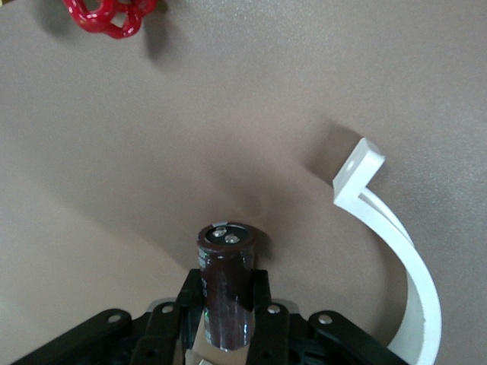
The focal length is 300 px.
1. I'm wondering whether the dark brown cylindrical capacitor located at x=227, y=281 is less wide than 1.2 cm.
No
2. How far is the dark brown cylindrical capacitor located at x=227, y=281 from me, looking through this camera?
14 cm, roughly.
